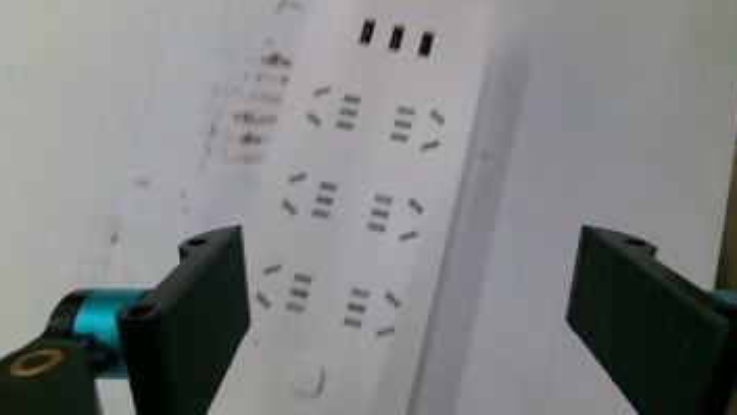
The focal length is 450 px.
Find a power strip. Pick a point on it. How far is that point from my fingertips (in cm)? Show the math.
Where the fingertips would meet: at (408, 278), depth ≈ 11.4 cm
Power strip: at (345, 232), depth ≈ 19.7 cm
Forward = object depth - fingertip depth = 19.7 - 11.4 = 8.3 cm
Right of the fingertips ≈ -2.0 cm
Down from the fingertips ≈ -1.4 cm
Straight-line distance = √(forward² + right² + down²) = √(8.3² + (-2.0)² + (-1.4)²) = 8.7 cm
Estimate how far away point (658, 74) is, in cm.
23.2
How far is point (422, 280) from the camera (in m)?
0.193
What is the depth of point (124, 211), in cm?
23.2
